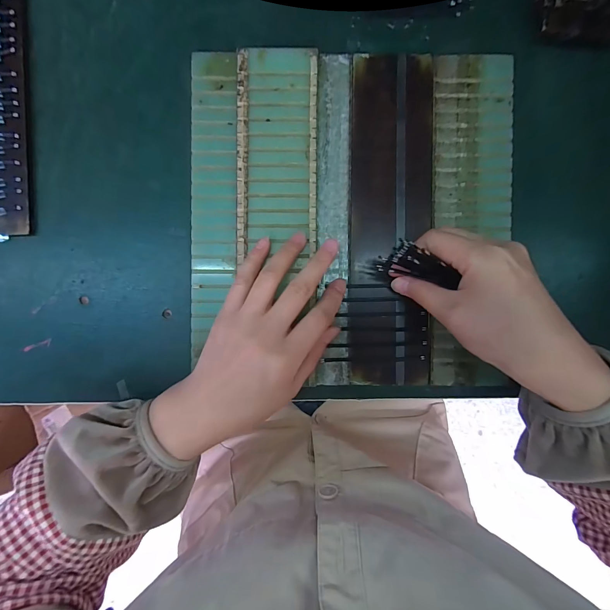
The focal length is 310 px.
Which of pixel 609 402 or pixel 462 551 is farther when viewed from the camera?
pixel 462 551

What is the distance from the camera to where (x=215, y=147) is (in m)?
0.253

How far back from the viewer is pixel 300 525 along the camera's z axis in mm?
222

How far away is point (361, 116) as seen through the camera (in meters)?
0.251

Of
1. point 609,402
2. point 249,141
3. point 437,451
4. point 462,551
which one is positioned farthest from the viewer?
point 437,451

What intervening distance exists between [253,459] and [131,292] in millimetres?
237

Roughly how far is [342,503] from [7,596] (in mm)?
233

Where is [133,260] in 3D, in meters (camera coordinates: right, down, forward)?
(-0.143, -0.037, 0.258)

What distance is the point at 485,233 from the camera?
0.830 feet

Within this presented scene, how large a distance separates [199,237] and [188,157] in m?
0.065

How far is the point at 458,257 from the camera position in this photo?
193mm

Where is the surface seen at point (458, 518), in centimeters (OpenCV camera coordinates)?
(11.7, 16.2, 23.6)

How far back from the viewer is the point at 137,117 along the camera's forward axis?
0.839 feet

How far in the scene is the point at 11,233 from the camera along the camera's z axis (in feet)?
0.819

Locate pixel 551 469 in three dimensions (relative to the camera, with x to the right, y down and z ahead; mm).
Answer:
(161, 107, 203)

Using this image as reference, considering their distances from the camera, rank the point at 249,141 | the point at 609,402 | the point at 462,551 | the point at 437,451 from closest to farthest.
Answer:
the point at 609,402, the point at 462,551, the point at 249,141, the point at 437,451

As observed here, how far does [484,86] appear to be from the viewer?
25.0 cm

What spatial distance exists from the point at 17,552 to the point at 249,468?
7.86 inches

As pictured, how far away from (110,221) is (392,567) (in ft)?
1.033

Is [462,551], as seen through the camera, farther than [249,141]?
No

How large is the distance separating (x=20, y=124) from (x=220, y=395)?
10.69 inches

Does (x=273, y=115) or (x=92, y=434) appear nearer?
(x=92, y=434)

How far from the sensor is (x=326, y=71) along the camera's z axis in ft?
0.822
